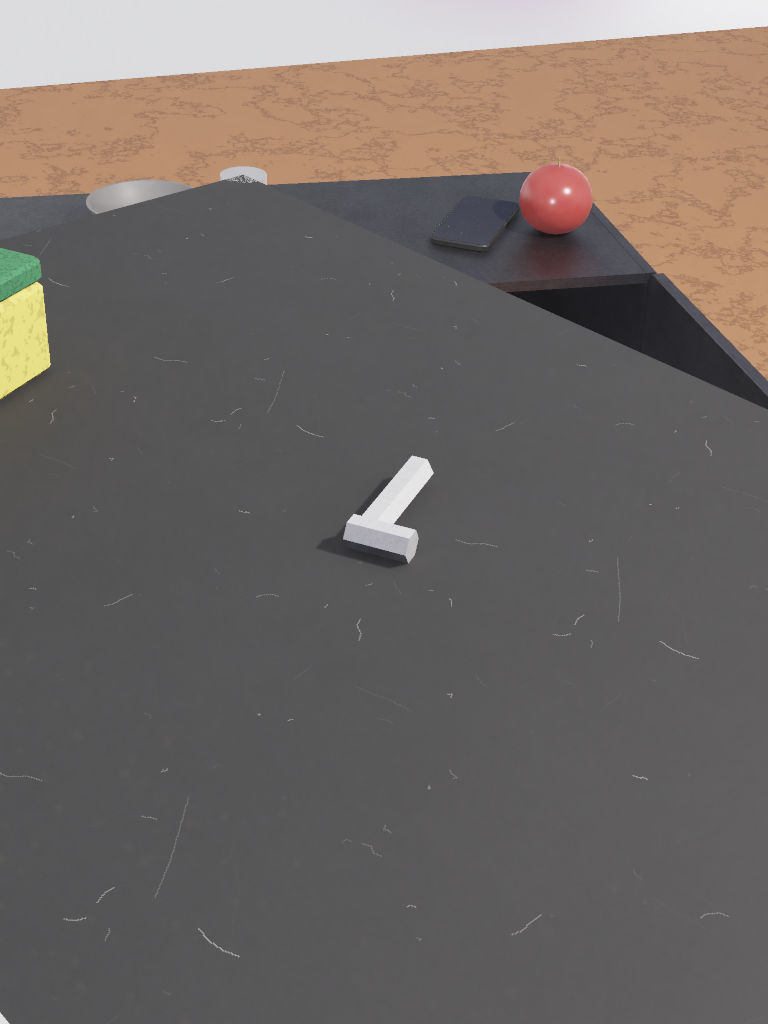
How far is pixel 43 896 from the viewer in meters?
0.244

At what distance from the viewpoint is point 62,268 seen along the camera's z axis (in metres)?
0.454

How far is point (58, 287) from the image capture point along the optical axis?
44.3cm

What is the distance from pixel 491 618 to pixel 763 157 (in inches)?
170.00

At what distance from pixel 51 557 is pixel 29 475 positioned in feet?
0.117

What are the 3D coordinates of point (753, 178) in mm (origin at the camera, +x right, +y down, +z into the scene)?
(1033, -932, 4207)

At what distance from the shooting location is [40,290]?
1.258ft

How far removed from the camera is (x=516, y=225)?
5.640ft

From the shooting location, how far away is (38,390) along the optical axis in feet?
1.275

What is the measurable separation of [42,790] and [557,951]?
0.094m

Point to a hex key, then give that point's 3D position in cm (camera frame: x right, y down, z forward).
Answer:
(385, 512), at (0.0, 0.0, 33.2)

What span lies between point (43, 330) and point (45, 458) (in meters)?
0.045

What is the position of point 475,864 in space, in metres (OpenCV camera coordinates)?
(0.015, 0.059, 0.252)

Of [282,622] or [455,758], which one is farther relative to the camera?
[282,622]

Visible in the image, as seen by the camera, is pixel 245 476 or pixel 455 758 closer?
pixel 455 758

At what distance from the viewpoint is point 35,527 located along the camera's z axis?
13.18 inches

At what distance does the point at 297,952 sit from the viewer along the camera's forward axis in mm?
235

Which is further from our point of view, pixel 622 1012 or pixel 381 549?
pixel 381 549
